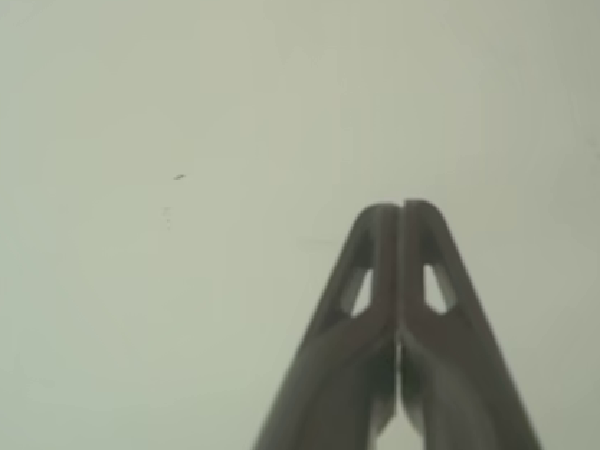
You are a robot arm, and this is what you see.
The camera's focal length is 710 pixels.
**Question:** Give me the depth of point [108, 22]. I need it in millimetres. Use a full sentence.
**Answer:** The camera sees point [108, 22] at a depth of 612 millimeters.

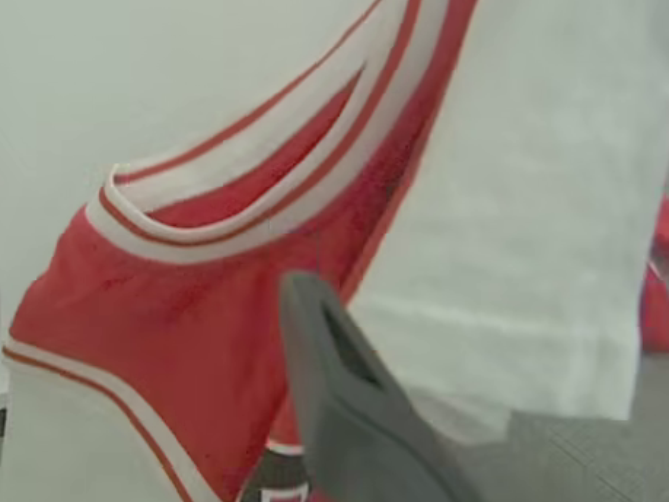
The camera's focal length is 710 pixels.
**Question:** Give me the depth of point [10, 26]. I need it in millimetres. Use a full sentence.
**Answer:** The camera sees point [10, 26] at a depth of 534 millimeters.

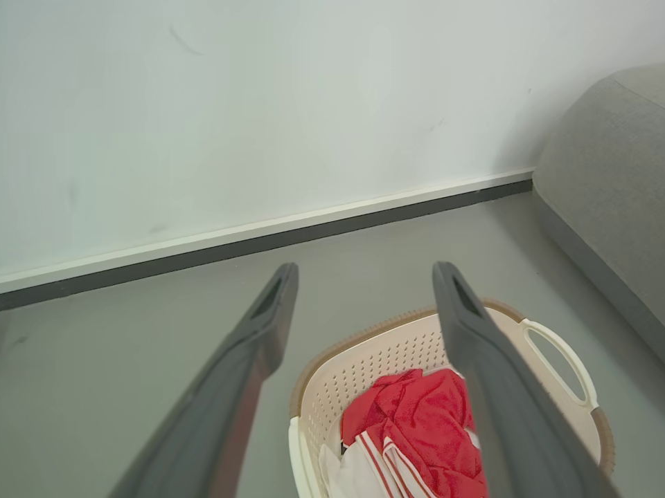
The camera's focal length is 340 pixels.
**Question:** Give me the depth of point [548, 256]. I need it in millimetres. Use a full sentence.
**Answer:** The camera sees point [548, 256] at a depth of 625 millimeters.

